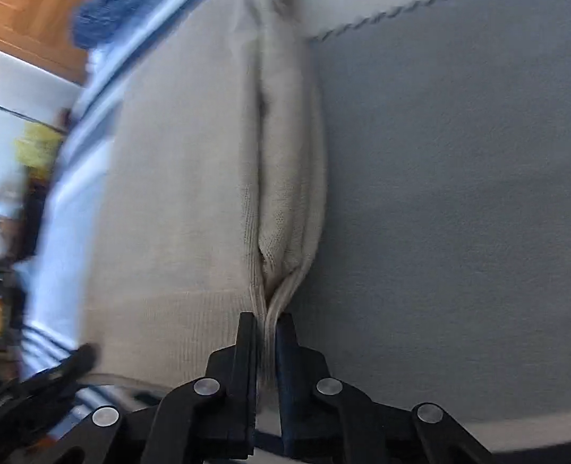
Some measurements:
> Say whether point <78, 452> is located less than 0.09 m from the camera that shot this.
Yes.
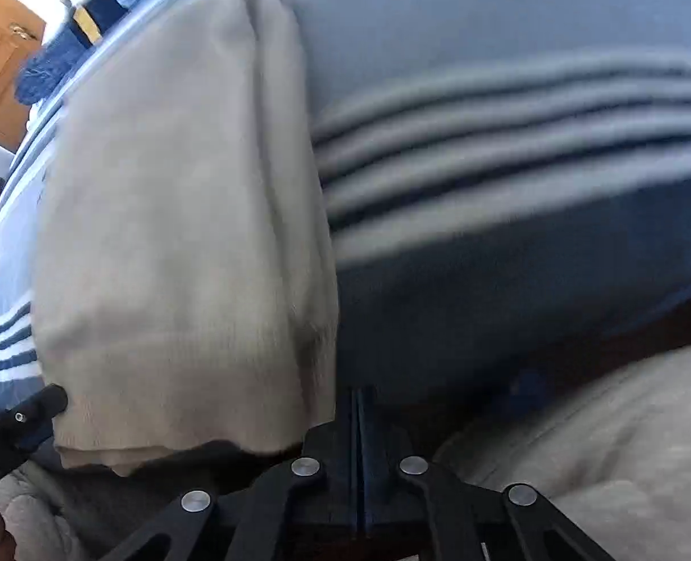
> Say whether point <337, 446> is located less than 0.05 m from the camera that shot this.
No.
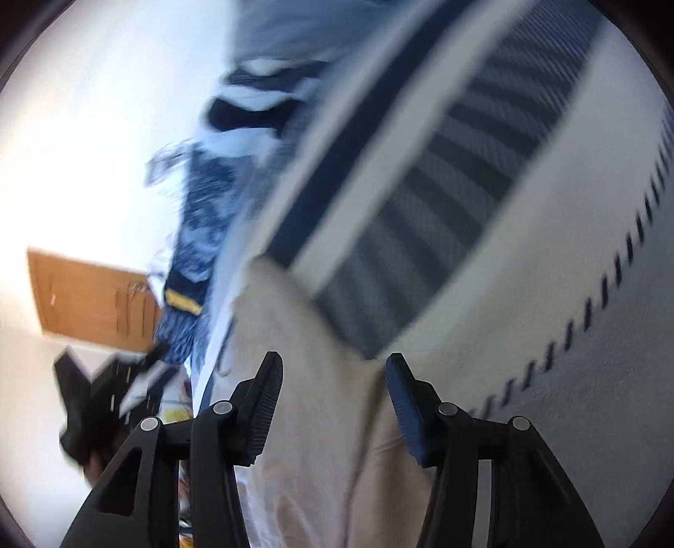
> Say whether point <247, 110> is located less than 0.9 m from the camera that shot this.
Yes.
